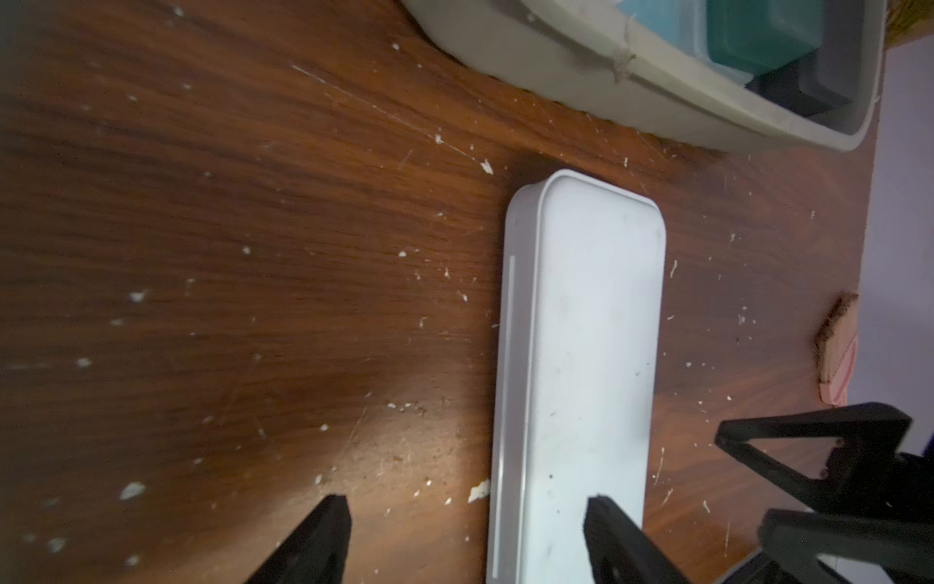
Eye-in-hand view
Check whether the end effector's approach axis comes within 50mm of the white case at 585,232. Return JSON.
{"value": false}
